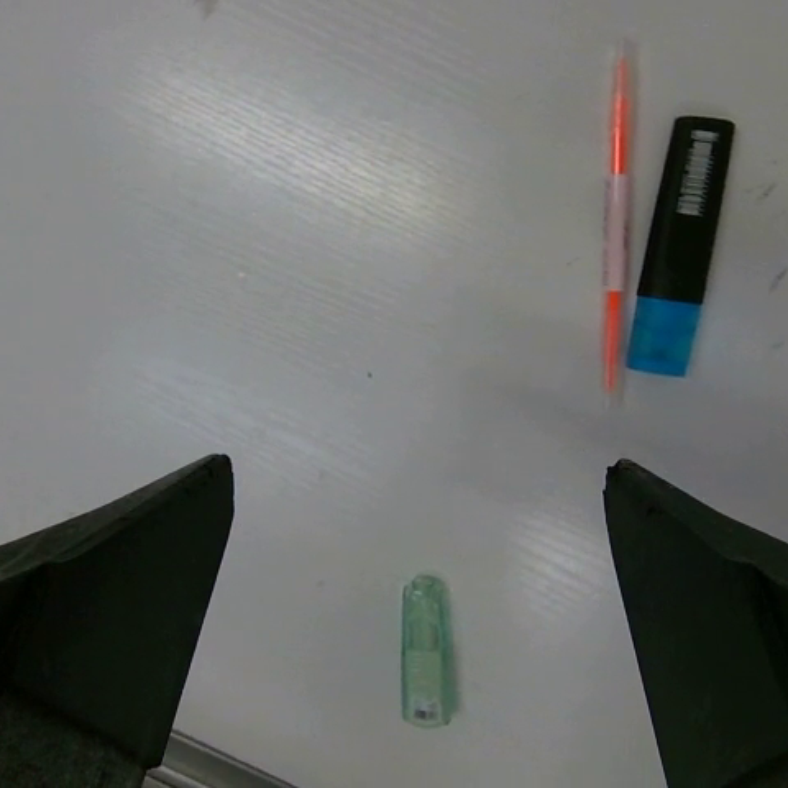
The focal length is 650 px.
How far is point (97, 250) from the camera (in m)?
0.315
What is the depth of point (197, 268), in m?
0.309
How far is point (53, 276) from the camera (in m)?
0.321
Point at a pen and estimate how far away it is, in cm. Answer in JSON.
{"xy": [618, 196], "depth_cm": 27.3}
